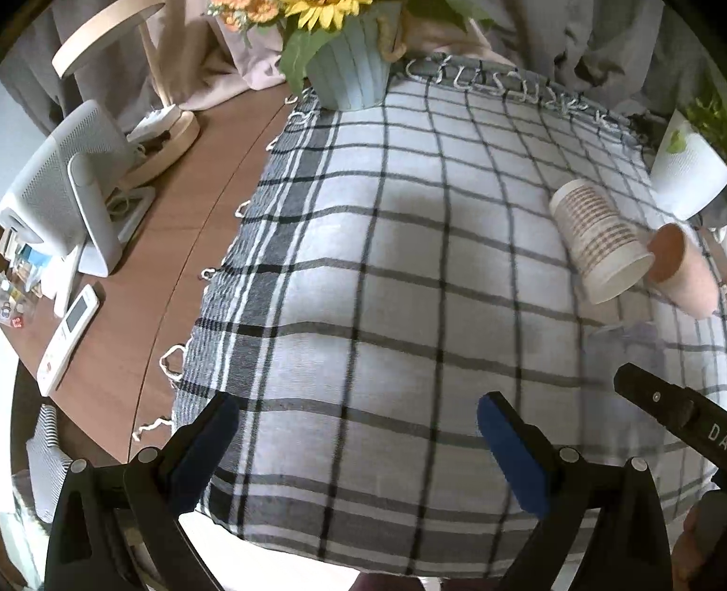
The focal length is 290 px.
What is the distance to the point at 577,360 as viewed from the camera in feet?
0.582

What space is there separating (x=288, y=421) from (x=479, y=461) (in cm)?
12.9

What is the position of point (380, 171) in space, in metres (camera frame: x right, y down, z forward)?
(0.017, -0.123, 0.270)

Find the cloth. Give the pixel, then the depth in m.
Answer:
(385, 274), 0.219 m

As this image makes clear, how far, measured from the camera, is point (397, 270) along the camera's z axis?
220mm

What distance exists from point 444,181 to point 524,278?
0.396ft

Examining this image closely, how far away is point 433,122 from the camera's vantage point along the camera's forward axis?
0.313m

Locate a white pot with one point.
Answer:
[688,170]

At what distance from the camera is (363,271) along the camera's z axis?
0.222 m

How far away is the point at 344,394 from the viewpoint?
0.598ft

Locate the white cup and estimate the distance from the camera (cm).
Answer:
[598,237], 16.5 cm

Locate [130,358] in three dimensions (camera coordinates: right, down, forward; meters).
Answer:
(-0.224, 0.057, 0.208)

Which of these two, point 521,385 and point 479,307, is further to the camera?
point 479,307

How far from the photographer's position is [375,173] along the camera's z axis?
0.269m

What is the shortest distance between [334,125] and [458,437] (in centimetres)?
35.6

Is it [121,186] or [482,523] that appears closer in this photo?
[482,523]

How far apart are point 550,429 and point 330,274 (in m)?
0.202

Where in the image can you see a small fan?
(64,189)

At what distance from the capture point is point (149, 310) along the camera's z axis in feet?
0.752

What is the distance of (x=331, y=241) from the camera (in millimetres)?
235

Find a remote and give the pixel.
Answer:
(69,331)

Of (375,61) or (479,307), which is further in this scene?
(375,61)
